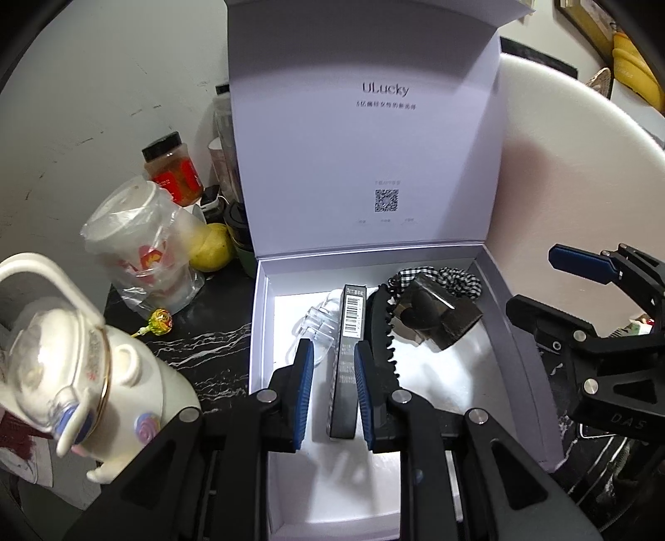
Input: Is the separation between the point at (503, 237) and the camera under 500 mm? Yes or no?
Output: yes
Input: Is the separation between the point at (290, 115) and the camera under 300 mm? Yes or no?
Output: yes
Input: Is the separation between the point at (433, 188) and the camera under 450 mm? Yes or no?
Output: yes
Input: Is the separation between the point at (360, 352) and the camera under 200 mm? Yes or no?
Output: yes
